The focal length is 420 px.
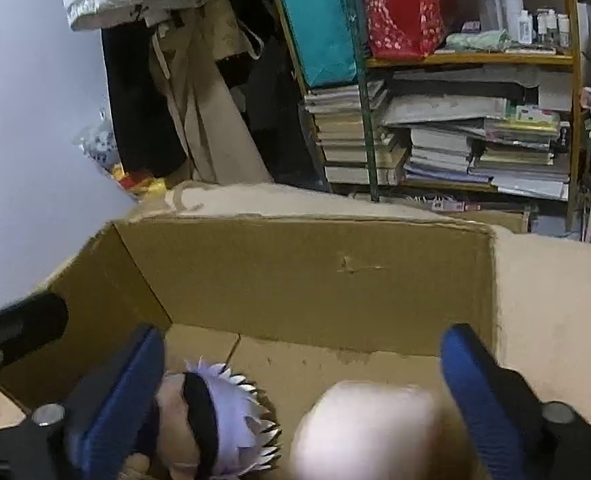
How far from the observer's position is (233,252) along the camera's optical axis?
24.9 centimetres

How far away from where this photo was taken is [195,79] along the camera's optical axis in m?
1.03

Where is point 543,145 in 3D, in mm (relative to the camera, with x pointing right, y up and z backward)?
(556, 207, -796)

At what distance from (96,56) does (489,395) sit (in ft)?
4.45

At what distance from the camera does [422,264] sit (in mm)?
206

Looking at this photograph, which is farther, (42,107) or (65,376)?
(42,107)

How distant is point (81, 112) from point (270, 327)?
1138mm

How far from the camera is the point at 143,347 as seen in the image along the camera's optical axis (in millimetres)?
99

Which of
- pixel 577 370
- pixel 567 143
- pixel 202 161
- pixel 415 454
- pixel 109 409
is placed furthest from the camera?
pixel 202 161

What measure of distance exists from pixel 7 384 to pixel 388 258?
0.23 m

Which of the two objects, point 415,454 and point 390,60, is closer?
point 415,454

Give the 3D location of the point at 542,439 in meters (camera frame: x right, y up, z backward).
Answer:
(0.048, -0.040, -0.065)

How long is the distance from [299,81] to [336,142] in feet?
0.61

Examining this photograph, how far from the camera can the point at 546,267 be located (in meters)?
0.29

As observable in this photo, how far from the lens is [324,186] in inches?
47.59

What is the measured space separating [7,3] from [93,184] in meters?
0.65

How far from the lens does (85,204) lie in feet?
3.93

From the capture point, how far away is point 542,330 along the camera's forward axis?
0.802 ft

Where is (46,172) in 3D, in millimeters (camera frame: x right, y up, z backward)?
(-750, 195, -1080)

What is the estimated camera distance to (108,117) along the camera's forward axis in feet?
3.78

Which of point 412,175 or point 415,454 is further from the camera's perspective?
point 412,175

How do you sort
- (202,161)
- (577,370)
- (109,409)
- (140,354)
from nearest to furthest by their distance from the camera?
1. (109,409)
2. (140,354)
3. (577,370)
4. (202,161)

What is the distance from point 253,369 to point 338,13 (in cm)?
79.1
